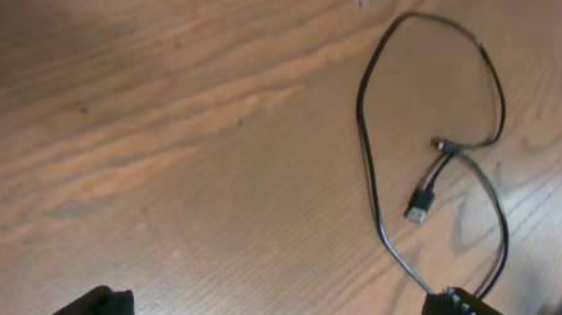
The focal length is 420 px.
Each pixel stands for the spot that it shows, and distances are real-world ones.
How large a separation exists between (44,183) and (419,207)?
11.87 inches

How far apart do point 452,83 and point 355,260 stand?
224 mm

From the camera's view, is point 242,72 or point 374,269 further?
point 374,269

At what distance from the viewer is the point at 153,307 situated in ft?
0.866

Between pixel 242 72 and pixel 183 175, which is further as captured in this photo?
pixel 242 72

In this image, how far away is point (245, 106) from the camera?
1.041 feet

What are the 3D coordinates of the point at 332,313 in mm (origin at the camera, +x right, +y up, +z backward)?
(41, -124, -328)

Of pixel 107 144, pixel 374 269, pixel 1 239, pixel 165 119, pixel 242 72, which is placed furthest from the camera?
pixel 374 269

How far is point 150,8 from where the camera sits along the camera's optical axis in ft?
0.959

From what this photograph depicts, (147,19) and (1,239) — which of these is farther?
(147,19)

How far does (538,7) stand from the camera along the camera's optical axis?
54.7 cm

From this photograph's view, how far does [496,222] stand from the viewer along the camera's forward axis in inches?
17.38

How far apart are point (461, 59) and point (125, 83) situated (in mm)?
352

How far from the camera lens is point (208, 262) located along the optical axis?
28.6cm

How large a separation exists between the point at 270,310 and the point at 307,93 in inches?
6.85

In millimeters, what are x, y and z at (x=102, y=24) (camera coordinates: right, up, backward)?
(-118, 88, -275)

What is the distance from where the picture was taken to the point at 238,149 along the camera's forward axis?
0.309m

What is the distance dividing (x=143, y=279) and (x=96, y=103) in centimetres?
11.7

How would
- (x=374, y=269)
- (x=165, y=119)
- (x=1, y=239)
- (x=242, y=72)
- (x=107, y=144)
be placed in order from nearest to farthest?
(x=1, y=239) → (x=107, y=144) → (x=165, y=119) → (x=242, y=72) → (x=374, y=269)

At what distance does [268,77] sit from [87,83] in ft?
0.436

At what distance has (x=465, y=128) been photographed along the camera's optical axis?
0.439 meters

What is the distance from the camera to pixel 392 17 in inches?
16.16

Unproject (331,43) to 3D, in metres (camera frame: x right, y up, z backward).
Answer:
(0.044, 0.100, -0.367)
